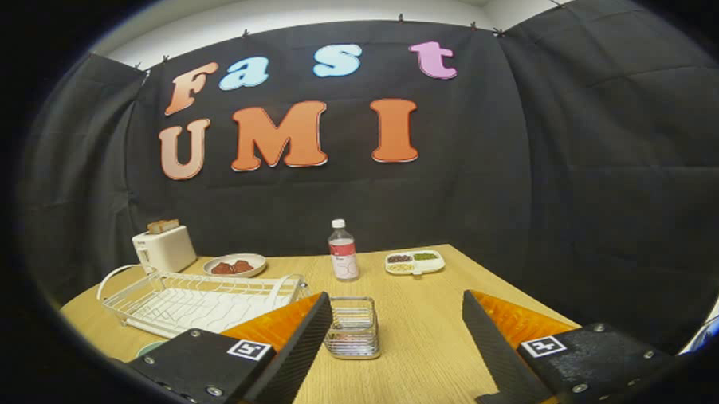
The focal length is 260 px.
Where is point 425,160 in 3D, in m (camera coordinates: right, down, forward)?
(0.220, -0.162, 0.852)

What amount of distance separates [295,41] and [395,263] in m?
1.00

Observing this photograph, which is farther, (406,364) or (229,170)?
(229,170)

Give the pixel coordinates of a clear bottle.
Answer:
(343, 251)

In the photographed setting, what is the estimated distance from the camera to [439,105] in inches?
33.28

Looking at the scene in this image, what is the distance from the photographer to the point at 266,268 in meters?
0.70

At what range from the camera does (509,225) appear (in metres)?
0.86

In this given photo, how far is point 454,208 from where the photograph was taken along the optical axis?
0.86 meters

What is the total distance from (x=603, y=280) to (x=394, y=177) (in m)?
0.83

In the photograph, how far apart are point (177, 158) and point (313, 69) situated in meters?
0.66

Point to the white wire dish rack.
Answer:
(190, 301)

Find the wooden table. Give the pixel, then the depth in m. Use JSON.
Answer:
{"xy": [422, 380], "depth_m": 0.249}

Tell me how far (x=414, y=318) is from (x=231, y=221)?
73.1cm

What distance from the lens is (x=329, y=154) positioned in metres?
0.85

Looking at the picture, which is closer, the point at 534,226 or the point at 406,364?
the point at 406,364

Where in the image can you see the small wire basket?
(352, 327)

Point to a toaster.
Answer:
[163, 247]

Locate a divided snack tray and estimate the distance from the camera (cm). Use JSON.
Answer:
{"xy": [414, 261], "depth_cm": 66.0}

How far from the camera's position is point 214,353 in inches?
2.61

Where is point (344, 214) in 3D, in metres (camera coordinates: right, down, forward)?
(-0.049, 0.048, 0.858)

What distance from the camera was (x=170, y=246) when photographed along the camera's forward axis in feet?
2.01

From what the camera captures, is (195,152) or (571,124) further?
(195,152)

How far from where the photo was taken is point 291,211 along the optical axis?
0.86 m
